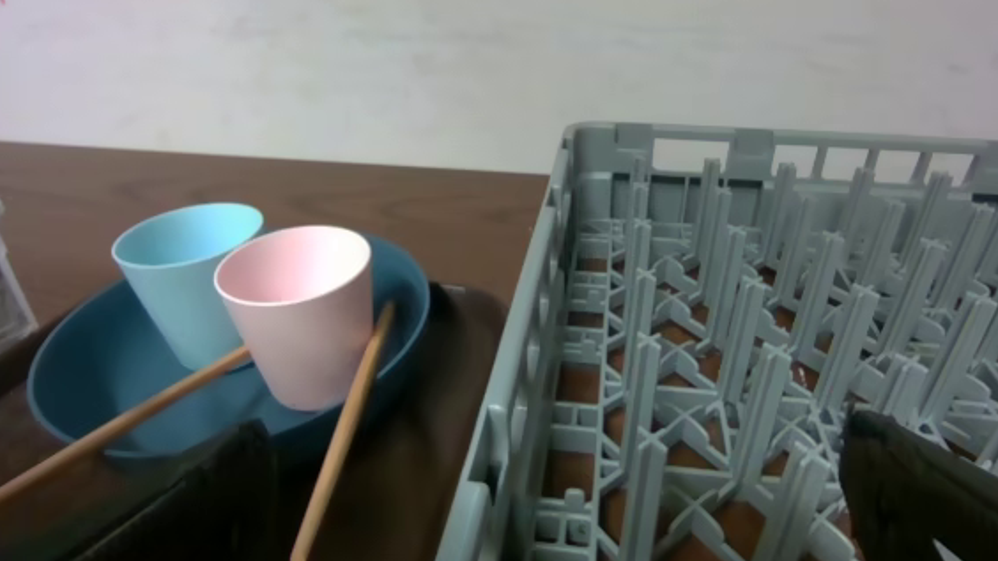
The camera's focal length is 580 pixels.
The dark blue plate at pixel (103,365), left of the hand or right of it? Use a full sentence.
To bring the tool in line with the dark blue plate at pixel (103,365), nudge it left.
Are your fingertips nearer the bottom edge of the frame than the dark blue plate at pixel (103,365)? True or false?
True.
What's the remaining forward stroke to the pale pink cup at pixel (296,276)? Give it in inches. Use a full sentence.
To be level with the pale pink cup at pixel (296,276), the gripper must still advance 8.7 inches.
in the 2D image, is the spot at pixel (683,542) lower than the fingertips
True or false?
True.
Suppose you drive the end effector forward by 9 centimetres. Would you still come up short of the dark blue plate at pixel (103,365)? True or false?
true
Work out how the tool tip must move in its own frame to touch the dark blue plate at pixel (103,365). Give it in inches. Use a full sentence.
It's 9.9 inches to the left, 4.7 inches down and 7.6 inches forward.
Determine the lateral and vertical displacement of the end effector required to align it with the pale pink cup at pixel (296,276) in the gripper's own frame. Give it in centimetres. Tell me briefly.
Go 14.4 centimetres to the left and 7.6 centimetres down.
